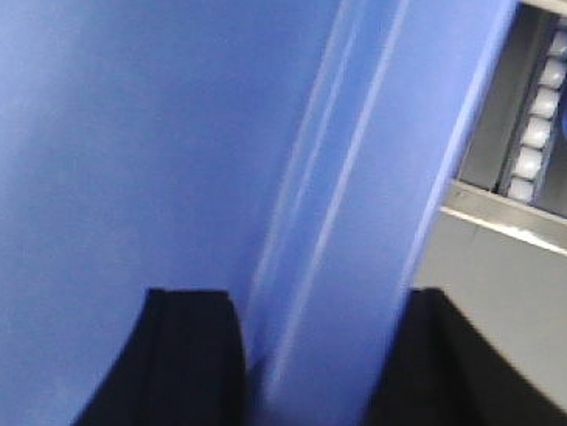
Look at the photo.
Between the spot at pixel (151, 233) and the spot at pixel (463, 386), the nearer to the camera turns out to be the spot at pixel (463, 386).
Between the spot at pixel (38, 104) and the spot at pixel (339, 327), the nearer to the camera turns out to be the spot at pixel (339, 327).
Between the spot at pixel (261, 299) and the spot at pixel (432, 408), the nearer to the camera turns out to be the spot at pixel (432, 408).
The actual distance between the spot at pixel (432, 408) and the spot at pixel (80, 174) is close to 0.094 m.
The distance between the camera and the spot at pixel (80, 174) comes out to 0.157 m.
